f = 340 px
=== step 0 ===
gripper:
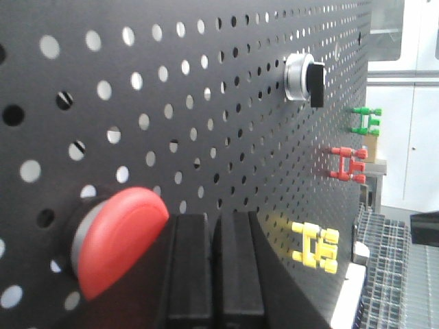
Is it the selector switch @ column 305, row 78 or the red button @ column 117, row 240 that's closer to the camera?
red button
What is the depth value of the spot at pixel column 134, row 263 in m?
0.080
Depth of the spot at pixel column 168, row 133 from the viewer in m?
0.155
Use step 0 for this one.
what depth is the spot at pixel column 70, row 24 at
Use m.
0.111
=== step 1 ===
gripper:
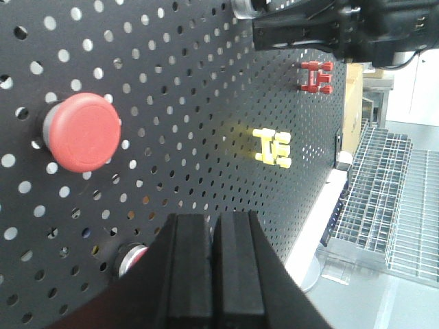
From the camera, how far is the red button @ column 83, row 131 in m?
0.180
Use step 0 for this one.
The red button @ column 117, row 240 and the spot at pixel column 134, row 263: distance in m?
0.039
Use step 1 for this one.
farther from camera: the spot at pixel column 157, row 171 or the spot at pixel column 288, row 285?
spot at pixel column 157, row 171
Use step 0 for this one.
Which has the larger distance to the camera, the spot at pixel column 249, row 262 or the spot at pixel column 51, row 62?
spot at pixel column 51, row 62
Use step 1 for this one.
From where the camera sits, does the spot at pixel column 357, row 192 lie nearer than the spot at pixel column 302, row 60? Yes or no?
No
